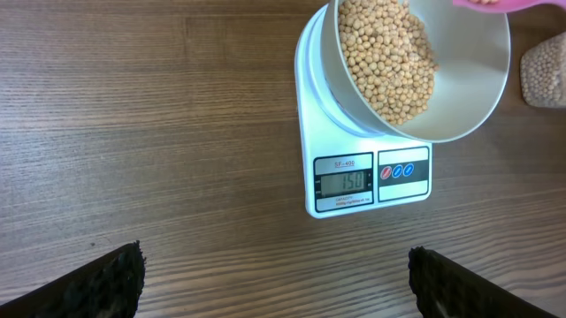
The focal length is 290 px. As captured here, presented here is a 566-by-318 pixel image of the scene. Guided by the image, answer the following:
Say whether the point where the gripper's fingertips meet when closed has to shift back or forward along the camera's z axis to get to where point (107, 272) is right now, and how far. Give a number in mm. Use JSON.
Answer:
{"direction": "back", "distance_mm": 19}

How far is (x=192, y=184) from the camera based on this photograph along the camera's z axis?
262 mm

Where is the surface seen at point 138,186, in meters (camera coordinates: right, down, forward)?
(-0.127, 0.024, 0.249)

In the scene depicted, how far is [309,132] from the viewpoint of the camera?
10.75 inches

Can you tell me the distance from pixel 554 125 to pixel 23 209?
629 millimetres

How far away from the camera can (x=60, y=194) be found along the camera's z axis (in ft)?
0.761

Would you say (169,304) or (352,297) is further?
(352,297)

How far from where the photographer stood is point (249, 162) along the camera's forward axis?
27.9 cm

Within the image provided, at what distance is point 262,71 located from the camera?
0.284 meters

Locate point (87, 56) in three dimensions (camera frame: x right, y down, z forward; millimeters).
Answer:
(-165, -87, 240)

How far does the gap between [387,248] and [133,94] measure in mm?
304

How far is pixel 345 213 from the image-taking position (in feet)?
0.956

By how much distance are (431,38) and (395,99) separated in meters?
0.088

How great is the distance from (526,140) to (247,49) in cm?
39.7

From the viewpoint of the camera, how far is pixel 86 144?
0.781 feet

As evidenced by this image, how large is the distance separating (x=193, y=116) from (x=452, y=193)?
315 mm

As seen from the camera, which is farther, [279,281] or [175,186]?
[279,281]

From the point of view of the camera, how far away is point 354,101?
21.1 centimetres

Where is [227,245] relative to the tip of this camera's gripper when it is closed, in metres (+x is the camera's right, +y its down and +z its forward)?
(-0.052, 0.047, 0.176)

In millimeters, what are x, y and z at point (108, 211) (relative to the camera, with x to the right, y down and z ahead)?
(-149, 44, 242)

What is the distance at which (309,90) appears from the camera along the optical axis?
27.3cm

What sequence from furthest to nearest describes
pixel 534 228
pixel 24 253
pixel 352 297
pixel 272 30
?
pixel 534 228
pixel 352 297
pixel 272 30
pixel 24 253

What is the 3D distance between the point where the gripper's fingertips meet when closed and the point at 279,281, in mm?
209

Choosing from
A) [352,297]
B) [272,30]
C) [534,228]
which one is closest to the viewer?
[272,30]

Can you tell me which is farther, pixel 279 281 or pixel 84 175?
pixel 279 281

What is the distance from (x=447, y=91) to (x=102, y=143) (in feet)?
1.049

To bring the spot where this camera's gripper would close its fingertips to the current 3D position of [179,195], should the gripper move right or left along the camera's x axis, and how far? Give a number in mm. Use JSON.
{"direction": "left", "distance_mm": 93}
